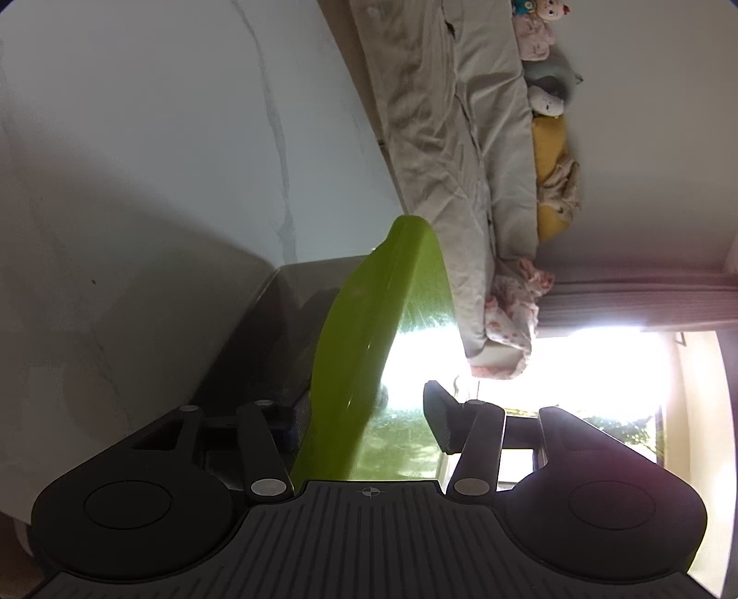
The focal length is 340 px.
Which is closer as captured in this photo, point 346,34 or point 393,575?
point 393,575

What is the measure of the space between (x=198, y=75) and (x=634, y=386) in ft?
10.911

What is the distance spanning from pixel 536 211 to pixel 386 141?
107.6 cm

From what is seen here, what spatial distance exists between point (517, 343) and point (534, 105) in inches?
43.34

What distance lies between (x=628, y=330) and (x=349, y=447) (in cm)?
217.9

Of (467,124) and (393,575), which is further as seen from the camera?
(467,124)

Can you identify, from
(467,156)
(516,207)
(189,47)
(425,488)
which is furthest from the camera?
(516,207)

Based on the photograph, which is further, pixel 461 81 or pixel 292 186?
pixel 461 81

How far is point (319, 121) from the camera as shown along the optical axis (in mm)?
362

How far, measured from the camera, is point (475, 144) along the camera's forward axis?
3.932ft

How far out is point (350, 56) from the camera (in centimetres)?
69.4

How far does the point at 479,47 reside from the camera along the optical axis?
102.5 cm

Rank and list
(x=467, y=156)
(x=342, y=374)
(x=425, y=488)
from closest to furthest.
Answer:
1. (x=425, y=488)
2. (x=342, y=374)
3. (x=467, y=156)

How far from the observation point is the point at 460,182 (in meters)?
0.987

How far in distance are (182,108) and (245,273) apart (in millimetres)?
144

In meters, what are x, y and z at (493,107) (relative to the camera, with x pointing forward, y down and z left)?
(1.214, -0.837, -0.527)

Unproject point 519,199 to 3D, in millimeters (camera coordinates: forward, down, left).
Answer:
(1549, -533, -753)

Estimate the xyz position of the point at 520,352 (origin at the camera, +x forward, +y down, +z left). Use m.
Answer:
(1.538, 0.224, -0.730)

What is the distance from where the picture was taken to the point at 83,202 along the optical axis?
0.463 ft

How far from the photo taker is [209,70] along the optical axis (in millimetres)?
212

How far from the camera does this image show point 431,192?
0.991 m

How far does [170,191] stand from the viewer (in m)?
0.200

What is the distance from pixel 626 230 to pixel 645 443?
1.793m
